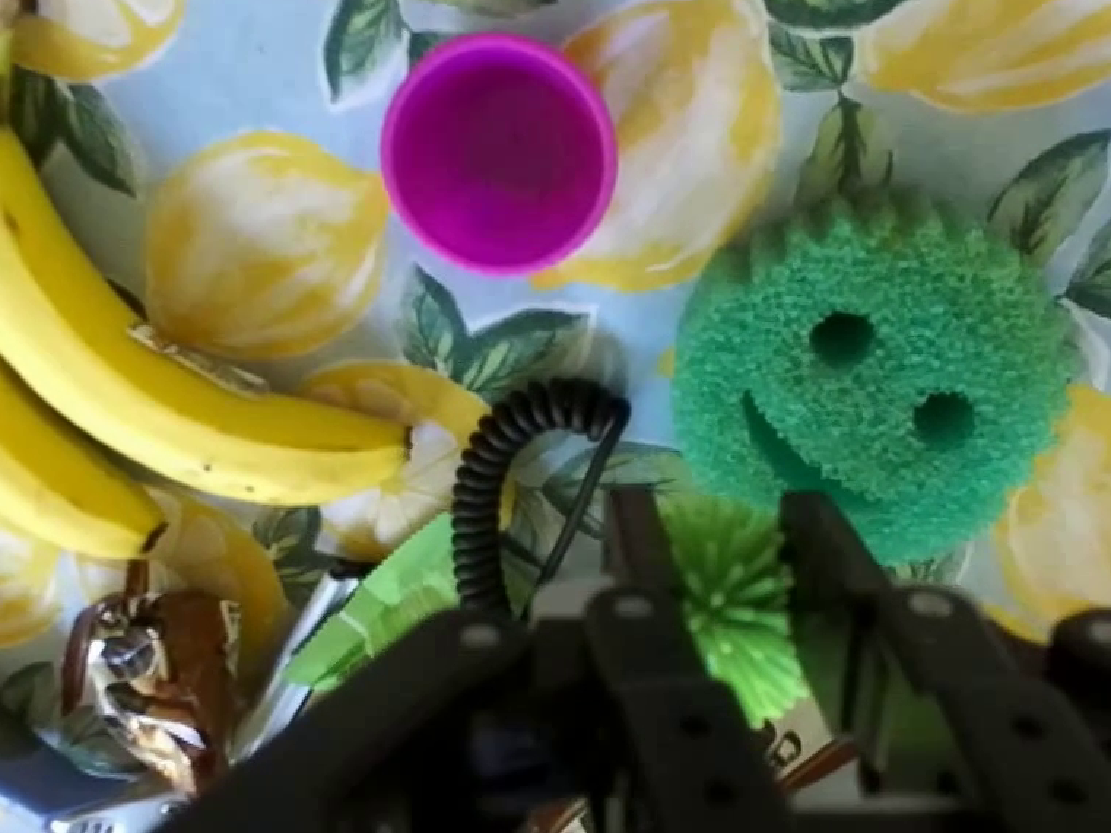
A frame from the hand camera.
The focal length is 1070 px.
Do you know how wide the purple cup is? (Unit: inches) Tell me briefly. Probably around 2.4 inches.
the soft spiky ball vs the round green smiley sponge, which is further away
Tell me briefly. The round green smiley sponge, by depth.
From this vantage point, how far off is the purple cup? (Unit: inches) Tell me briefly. Looks like 11.4 inches.
